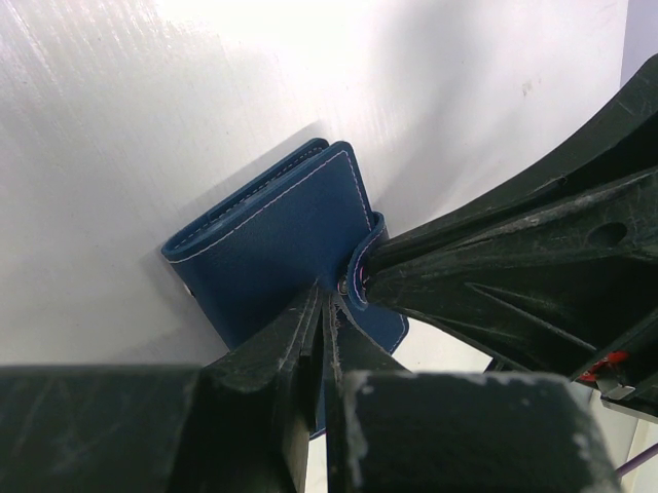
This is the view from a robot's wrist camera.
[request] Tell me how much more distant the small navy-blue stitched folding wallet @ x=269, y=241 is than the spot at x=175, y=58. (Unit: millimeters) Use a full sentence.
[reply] The small navy-blue stitched folding wallet @ x=269, y=241 is farther by 23 mm.
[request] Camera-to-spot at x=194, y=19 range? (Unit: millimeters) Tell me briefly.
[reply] Estimated at 118 mm.
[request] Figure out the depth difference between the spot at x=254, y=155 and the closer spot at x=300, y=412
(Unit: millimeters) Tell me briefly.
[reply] 45 mm behind.
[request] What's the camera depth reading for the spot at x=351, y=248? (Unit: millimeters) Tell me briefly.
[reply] 166 mm.
